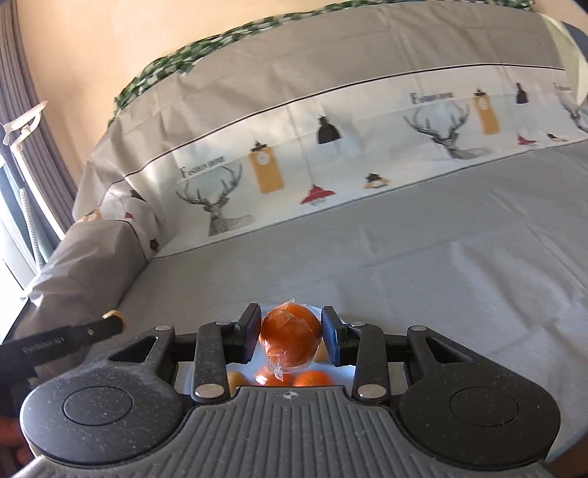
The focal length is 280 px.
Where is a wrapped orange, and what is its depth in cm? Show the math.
Position in the image: (290, 336)
Edge pixels: (264, 352), (319, 320)
Size in pixels = √((319 − 264)² + (352 − 320)²) = 64 px
Real size ≈ 3.1 cm
Distance = focal length × real size / size in pixels = 280 × 3.1 / 64 = 13.6 cm
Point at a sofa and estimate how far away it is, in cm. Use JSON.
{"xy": [441, 265], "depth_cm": 33.1}
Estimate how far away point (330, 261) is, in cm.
42.4
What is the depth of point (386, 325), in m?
0.29
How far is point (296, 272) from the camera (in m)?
0.43
